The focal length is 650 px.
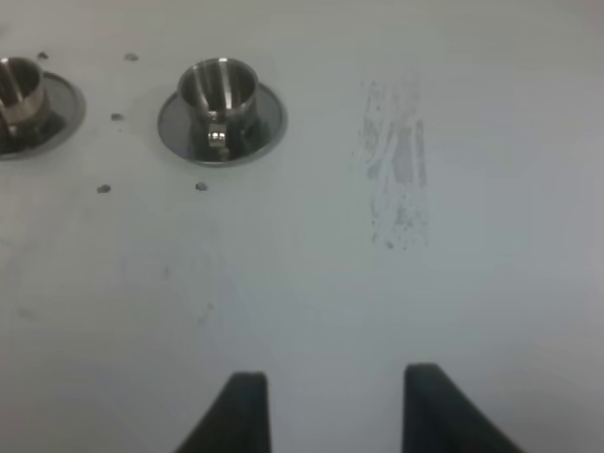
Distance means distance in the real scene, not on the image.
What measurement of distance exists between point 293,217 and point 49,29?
309 millimetres

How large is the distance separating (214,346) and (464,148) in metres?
0.24

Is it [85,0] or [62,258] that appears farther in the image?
[85,0]

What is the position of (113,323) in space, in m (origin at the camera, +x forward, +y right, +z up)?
(0.403, -0.115, -0.060)

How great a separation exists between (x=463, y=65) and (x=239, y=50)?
18.8 cm

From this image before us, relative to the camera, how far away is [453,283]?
414mm

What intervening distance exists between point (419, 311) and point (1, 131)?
326 mm

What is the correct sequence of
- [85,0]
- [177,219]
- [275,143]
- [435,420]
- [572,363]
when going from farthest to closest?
[85,0], [275,143], [177,219], [572,363], [435,420]

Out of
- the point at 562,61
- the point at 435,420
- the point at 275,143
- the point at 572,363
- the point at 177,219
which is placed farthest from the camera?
the point at 562,61

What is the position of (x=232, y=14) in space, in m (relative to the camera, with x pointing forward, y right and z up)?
(0.599, -0.063, 0.191)

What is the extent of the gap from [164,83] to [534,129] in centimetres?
29.4

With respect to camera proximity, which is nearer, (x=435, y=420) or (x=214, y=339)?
(x=435, y=420)

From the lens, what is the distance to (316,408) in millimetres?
365

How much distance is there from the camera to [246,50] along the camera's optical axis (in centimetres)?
56.6

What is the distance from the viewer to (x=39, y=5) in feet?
2.01

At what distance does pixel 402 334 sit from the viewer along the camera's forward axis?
0.39 metres

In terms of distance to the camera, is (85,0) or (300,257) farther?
(85,0)

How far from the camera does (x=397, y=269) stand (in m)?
0.42

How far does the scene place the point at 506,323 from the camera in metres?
0.40

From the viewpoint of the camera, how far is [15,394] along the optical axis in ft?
1.23

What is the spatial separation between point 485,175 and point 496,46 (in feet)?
0.49

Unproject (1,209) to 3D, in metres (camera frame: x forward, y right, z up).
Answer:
(0.462, -0.209, 0.012)

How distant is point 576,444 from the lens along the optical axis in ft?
1.14
